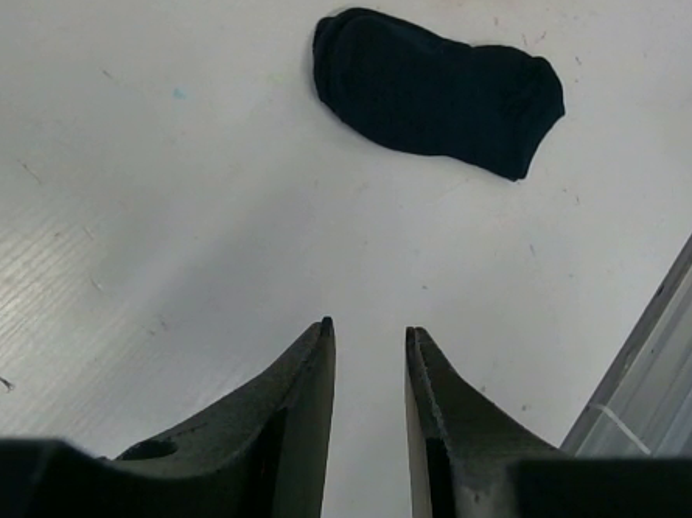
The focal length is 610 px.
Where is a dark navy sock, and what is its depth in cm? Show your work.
Location: (423, 94)
Edges: (418, 152), (448, 41)
Apparent span = sqrt((448 - 418)**2 + (152 - 41)**2) = 115 px
Physical span ~ 7.9 cm
Distance from the camera = focal length * physical span / apparent span = 610 * 7.9 / 115 = 41.9 cm
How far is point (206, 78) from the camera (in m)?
0.348
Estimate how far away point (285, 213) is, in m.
0.365
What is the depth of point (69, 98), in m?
0.317
